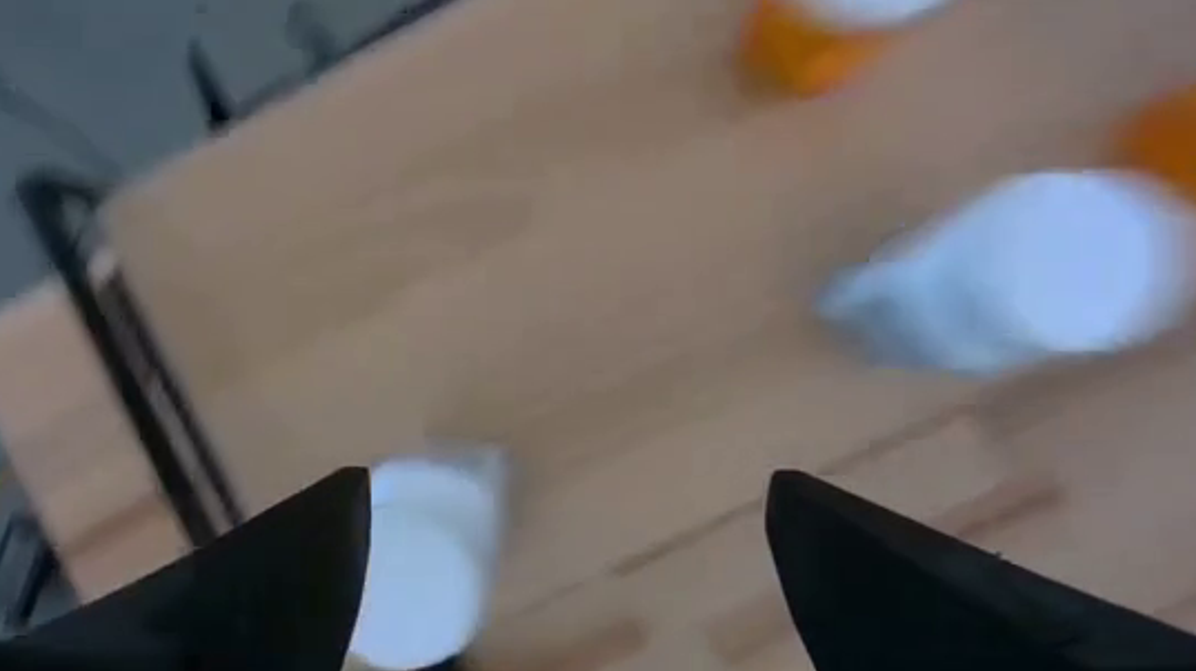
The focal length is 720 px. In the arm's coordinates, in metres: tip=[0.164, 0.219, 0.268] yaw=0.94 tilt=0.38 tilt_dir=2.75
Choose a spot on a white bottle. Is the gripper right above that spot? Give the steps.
White bottle: pixel (1050, 274)
Spot straight below the gripper: (588, 449)
Gap right in the picture ≈ 0.097 m
Gap up in the picture ≈ 0.044 m
Picture right, in the arm's axes = (cos(yaw), sin(yaw)) = (cos(0.94), sin(0.94)) = (0.590, 0.808)
Picture up, in the arm's axes = (-sin(yaw), cos(yaw)) = (-0.808, 0.590)
Move = gap right × picture right + gap up × picture up = 0.097 × (0.590, 0.808) + 0.044 × (-0.808, 0.590) = (0.022, 0.104) m
Goal = tip + move = (0.164, 0.219) + (0.022, 0.104) = (0.186, 0.323) m
Distance to move = √(0.022² + 0.104²) = 0.106 m
Lined up (within 0.02 m)? 0.106 ≥ 0.02, so no
